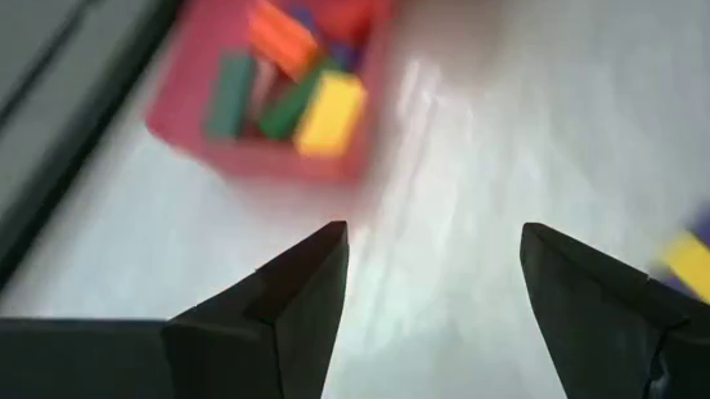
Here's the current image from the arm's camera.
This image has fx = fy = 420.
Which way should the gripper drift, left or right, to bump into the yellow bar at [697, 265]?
Right

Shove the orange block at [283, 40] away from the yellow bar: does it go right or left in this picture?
Left

